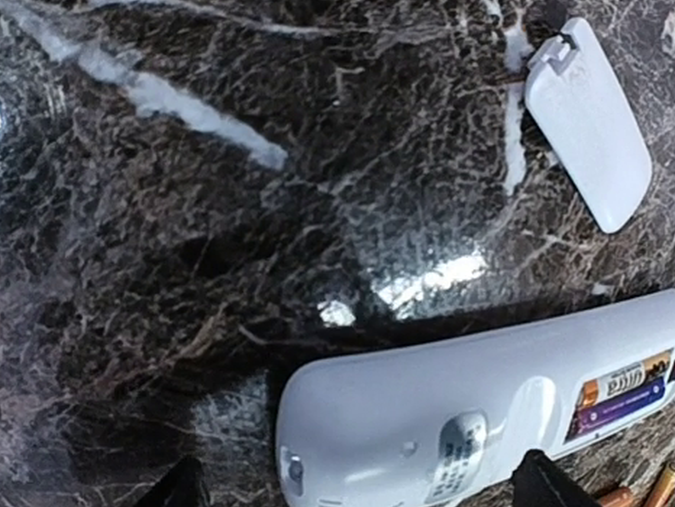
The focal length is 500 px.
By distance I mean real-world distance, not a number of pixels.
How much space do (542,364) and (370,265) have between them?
0.05m

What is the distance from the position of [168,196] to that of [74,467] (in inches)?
2.64

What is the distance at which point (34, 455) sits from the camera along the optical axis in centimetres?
9.1

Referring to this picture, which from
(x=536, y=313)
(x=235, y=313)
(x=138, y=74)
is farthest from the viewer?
(x=536, y=313)

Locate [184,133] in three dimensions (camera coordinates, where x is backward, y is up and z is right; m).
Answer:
(-0.082, 0.020, -0.027)

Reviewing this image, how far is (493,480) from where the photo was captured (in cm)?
11.4

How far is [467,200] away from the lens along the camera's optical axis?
106 millimetres

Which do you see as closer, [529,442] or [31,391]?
[31,391]

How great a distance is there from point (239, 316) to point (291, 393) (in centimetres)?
1.9

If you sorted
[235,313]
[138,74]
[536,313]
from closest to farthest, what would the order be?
[138,74] → [235,313] → [536,313]

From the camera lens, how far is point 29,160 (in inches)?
2.89

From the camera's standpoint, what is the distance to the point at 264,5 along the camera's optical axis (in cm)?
7.8

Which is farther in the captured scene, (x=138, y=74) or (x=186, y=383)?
(x=186, y=383)

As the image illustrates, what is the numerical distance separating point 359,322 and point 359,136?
1.57 inches

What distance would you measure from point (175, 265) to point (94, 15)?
0.05m

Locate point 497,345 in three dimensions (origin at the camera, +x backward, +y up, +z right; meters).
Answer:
(-0.110, -0.022, 0.037)

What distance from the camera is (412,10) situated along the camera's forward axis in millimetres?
87

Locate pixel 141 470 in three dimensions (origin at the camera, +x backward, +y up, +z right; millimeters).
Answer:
(-101, -50, -45)

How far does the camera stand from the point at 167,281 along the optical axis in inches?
3.52

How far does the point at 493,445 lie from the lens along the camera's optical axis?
106 millimetres

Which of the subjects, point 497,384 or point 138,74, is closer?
point 138,74

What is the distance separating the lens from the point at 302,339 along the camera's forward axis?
10.4 cm

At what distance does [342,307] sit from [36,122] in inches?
2.75
